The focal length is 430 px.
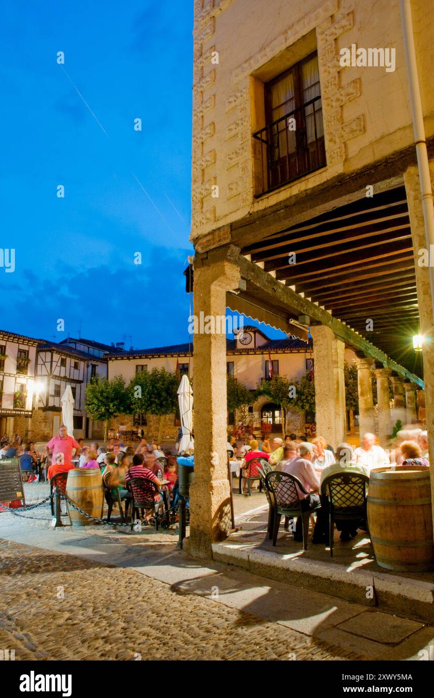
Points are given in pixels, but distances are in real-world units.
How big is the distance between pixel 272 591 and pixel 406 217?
4.44 meters

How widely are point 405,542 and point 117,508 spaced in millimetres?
6790

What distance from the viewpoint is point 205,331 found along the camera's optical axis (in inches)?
225

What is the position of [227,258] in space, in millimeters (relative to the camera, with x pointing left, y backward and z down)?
(-139, -5779, -1220)

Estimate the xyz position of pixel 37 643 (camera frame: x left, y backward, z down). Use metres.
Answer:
(1.29, -3.08, 2.13)

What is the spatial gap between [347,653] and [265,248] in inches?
184

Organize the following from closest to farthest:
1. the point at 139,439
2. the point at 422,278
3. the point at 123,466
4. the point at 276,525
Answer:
the point at 422,278 < the point at 276,525 < the point at 123,466 < the point at 139,439

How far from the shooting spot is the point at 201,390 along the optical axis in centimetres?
565

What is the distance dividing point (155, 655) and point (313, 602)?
153 centimetres

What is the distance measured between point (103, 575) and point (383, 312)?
7134 mm

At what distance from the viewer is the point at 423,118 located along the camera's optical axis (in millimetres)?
3837

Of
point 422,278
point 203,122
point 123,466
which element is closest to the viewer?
point 422,278

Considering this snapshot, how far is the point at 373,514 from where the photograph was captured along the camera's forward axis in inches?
155

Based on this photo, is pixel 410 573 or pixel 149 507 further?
pixel 149 507

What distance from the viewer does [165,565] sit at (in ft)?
16.3

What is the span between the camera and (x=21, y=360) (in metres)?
32.7

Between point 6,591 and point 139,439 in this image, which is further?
point 139,439

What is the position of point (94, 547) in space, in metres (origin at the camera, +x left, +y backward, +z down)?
(1.67, -5.82, 2.71)

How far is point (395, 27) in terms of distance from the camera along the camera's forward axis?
4129mm

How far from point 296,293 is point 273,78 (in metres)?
3.32

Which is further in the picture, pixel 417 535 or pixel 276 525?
pixel 276 525

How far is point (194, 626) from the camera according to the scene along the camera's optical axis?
3.30 metres

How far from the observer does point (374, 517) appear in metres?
3.92
